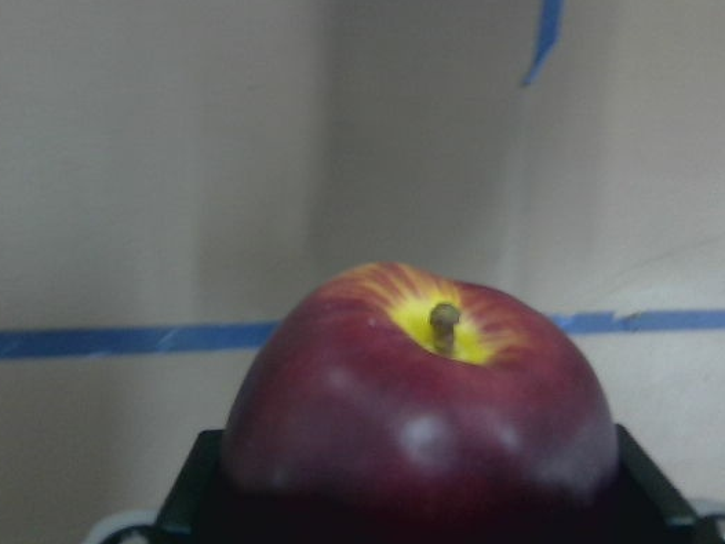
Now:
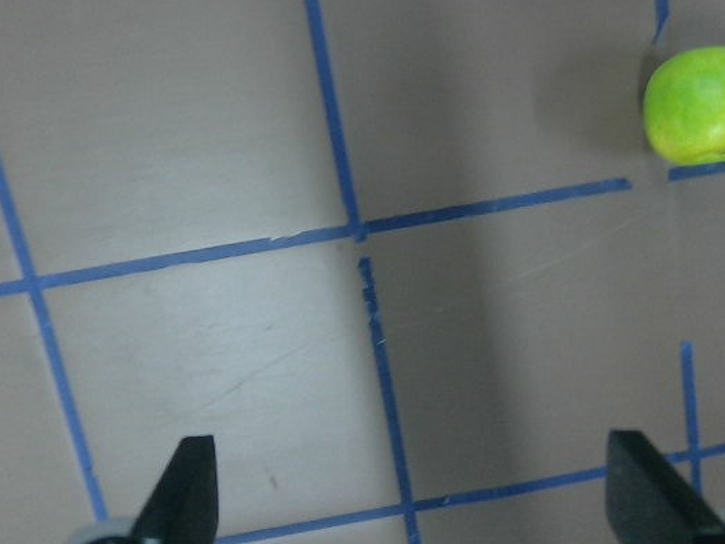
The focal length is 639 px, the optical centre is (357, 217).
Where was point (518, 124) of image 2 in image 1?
[251, 181]
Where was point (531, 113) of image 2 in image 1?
[279, 165]
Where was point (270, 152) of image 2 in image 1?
out of view
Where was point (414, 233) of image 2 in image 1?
out of view
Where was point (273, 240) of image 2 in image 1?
out of view
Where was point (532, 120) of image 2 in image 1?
[279, 179]
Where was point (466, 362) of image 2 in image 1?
out of view
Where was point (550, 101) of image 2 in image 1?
[320, 150]
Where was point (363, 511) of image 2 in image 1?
out of view
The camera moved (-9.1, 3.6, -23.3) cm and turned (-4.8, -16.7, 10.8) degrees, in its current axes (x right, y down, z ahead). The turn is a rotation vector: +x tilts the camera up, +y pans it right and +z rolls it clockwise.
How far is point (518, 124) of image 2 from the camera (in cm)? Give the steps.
In image 1: (251, 181)
Lens distortion: small
With the camera's turn undone = (251, 181) rotated by (4.8, 16.7, -10.8) degrees = (428, 130)
Shift in x = 428 − 518 = -90 px
Pixels from centre = 428 − 357 = 71 px
Depth = (focal length × move right − pixels from centre × move ahead) ÷ shift = (639 × (-9.1) − 71 × (-23.3)) ÷ (-90) = (-5814.9 − (-1654.3)) ÷ (-90) = -4160.6 ÷ (-90) = 46.2 cm
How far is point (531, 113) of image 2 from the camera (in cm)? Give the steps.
In image 1: (279, 165)
Lens distortion: small
With the camera's turn undone = (279, 165) rotated by (4.8, 16.7, -10.8) degrees = (452, 108)
Shift in x = 452 − 531 = -79 px
Pixels from centre = 452 − 357 = 95 px
Depth = (focal length × move right − pixels from centre × move ahead) ÷ shift = (639 × (-9.1) − 95 × (-23.3)) ÷ (-79) = (-5814.9 − (-2213.5)) ÷ (-79) = -3601.4 ÷ (-79) = 45.6 cm
